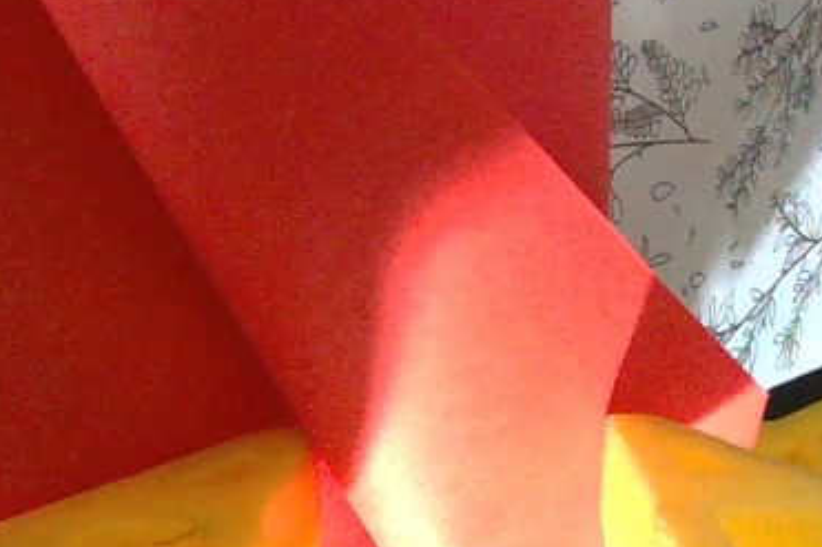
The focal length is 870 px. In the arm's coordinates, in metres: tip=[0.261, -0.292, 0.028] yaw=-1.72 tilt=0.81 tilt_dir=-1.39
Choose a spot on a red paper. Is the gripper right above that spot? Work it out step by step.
Red paper: pixel (444, 306)
Going straight down, the gripper lands at: (460, 463)
Error right in the picture: about -0.006 m
Error up in the picture: about 0.021 m
Picture right, in the arm's axes = (cos(yaw), sin(yaw)) = (cos(-1.72), sin(-1.72)) = (-0.149, -0.989)
Picture up, in the arm's axes = (-sin(yaw), cos(yaw)) = (0.989, -0.149)
Move = error right * picture right + error up * picture up = -0.006 * (-0.149, -0.989) + 0.021 * (0.989, -0.149) = (0.022, 0.003) m
Target = tip + move = (0.261, -0.292) + (0.022, 0.003) = (0.283, -0.289) m
Distance to move = sqrt(0.022^2 + 0.003^2) = 0.022 m
Lined up (within 0.02 m)? 0.022 >= 0.02, so no
